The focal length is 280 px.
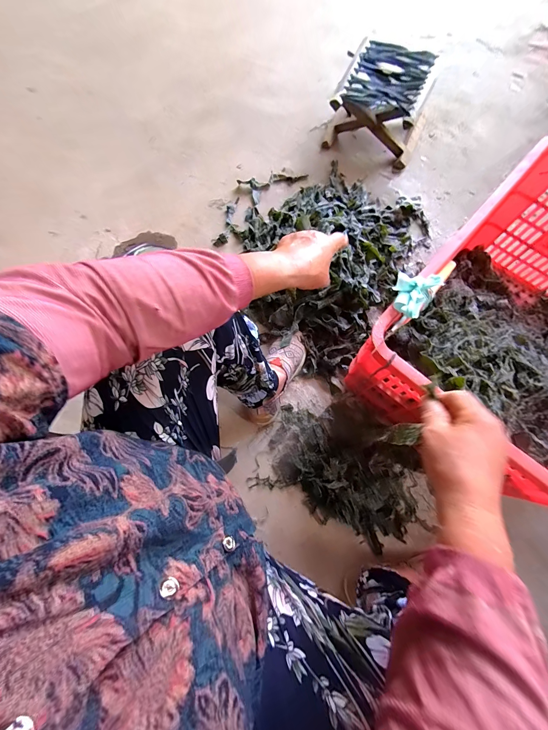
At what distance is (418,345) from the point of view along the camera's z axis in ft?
1.585

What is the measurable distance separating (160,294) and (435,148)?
103.6 centimetres

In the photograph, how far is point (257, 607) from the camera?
27.3cm

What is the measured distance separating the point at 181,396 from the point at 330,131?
97.2 centimetres

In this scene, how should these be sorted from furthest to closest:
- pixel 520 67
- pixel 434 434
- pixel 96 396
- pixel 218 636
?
pixel 520 67, pixel 96 396, pixel 434 434, pixel 218 636

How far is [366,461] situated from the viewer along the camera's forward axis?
1.915ft

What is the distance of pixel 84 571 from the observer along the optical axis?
162mm

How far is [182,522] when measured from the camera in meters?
0.227

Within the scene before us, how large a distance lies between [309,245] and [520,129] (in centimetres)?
103.8

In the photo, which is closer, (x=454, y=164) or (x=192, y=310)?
(x=192, y=310)

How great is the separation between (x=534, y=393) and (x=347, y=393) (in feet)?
1.061

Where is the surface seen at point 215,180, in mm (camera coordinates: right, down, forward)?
(-180, -568, 869)

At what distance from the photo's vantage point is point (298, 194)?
31.62 inches

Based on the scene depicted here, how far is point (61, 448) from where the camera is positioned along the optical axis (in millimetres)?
190

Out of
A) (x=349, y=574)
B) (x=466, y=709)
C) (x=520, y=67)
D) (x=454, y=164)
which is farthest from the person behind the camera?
(x=520, y=67)

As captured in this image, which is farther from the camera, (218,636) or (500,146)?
(500,146)

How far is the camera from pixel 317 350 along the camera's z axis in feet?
2.224

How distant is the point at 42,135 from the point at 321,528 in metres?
1.449

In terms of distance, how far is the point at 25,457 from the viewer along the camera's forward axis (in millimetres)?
164

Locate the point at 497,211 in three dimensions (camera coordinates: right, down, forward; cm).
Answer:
(49.6, -34.2, 62.8)

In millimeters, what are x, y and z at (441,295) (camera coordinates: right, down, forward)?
(307, -128, 517)

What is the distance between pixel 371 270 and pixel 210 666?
70.8cm
